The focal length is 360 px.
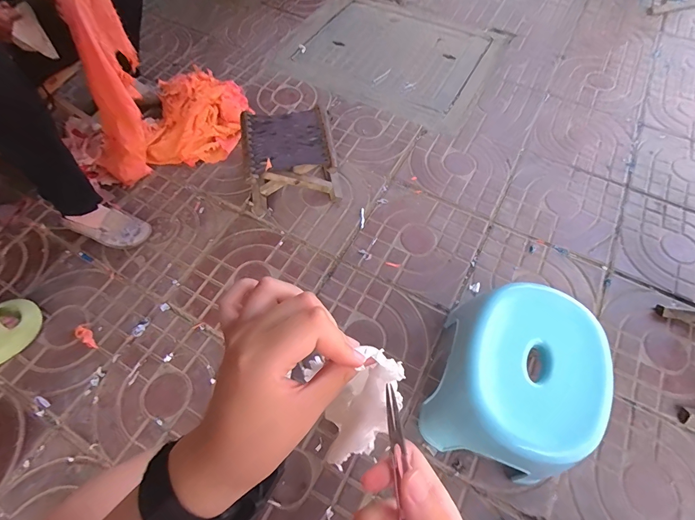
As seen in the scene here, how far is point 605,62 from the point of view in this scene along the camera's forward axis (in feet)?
4.029

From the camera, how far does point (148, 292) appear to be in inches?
34.92

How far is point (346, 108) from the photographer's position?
3.932ft

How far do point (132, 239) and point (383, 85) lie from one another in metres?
0.946

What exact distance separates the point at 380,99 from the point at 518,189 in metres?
0.553

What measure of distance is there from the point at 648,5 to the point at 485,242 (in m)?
1.283

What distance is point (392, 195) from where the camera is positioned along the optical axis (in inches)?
41.36

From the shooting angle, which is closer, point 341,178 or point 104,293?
point 104,293

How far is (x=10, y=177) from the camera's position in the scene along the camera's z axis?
0.875m

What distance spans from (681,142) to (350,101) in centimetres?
104.8

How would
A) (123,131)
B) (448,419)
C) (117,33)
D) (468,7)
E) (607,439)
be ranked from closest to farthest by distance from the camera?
1. (448,419)
2. (607,439)
3. (117,33)
4. (123,131)
5. (468,7)

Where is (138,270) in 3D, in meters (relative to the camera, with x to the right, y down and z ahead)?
(-0.530, 0.027, 0.914)

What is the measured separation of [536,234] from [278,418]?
95.0 cm

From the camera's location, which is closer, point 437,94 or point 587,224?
point 587,224

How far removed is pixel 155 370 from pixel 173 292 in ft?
0.633

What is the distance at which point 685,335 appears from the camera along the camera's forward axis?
0.820 m

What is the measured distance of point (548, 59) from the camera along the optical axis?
1248 mm

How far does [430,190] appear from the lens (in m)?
1.047

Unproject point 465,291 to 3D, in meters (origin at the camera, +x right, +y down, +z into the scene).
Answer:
(0.300, 0.079, 0.893)

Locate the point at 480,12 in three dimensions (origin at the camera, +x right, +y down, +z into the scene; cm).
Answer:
(51.3, -95.4, 136.3)

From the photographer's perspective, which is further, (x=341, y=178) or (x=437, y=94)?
(x=437, y=94)

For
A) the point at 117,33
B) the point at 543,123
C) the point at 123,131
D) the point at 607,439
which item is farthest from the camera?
the point at 543,123

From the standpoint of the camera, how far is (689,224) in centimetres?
95.9
